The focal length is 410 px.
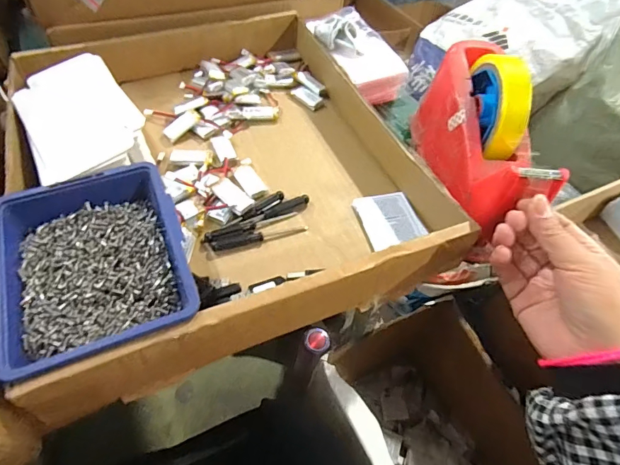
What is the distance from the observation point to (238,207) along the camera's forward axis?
1.213 ft

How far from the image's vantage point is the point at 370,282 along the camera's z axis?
0.326m

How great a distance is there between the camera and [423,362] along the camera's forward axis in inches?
38.33

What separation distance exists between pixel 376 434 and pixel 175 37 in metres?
0.623

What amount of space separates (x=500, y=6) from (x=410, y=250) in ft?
3.471

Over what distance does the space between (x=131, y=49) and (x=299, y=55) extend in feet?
0.694

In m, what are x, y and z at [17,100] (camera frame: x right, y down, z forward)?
(-0.284, -0.128, 0.371)

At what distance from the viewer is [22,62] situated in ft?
1.335

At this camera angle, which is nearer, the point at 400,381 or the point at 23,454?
the point at 23,454

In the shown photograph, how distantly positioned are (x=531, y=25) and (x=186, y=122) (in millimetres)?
994

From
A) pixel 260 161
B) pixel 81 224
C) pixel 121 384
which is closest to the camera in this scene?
pixel 121 384

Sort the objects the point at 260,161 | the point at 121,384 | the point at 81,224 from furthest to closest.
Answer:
the point at 260,161
the point at 81,224
the point at 121,384

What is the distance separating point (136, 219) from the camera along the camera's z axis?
1.059ft

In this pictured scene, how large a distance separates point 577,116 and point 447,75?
32.45 inches

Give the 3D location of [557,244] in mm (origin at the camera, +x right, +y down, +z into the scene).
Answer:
(165, 7, 288)

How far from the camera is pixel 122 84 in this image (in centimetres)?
47.6

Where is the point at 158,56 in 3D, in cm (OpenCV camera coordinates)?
(-18.7, -21.7, 48.0)

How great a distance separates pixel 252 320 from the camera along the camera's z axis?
0.287 metres

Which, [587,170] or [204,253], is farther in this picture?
[587,170]

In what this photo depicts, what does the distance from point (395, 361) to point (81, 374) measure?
84.1 cm

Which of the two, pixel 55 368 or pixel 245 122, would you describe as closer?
pixel 55 368

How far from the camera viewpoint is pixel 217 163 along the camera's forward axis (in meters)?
0.412

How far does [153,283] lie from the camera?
0.962 feet
